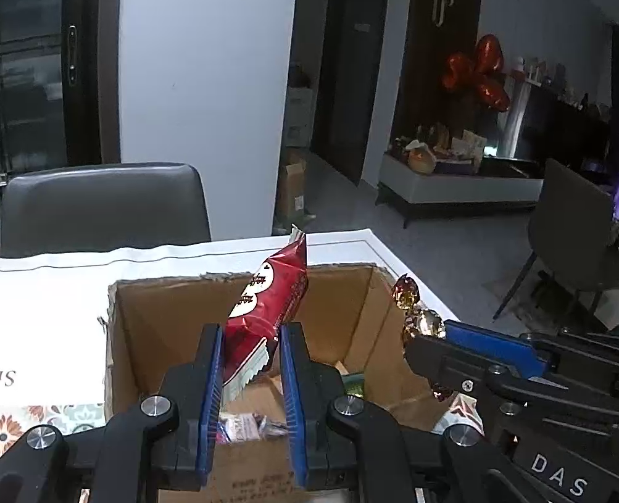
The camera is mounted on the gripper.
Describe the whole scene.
Black grippers with blue pads hold a red packet and a shiny gold wrapped item near an open cardboard box on a white-covered table. A dark chair stands behind the table. Further back are a low cabinet, another chair and some shiny red balloons.
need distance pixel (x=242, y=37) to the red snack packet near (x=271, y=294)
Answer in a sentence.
The 3D distance between pixel (x=242, y=37) and the red snack packet near (x=271, y=294) comes to 124.7 cm.
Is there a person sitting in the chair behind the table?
No, it's empty.
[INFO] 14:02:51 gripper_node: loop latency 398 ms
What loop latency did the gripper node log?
398 ms
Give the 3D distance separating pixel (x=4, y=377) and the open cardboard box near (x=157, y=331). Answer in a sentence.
The direct distance between pixel (x=4, y=377) and the open cardboard box near (x=157, y=331) works out to 22.0 cm.
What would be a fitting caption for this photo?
Robot grippers hold wrapped snacks over an open cardboard box on a table.
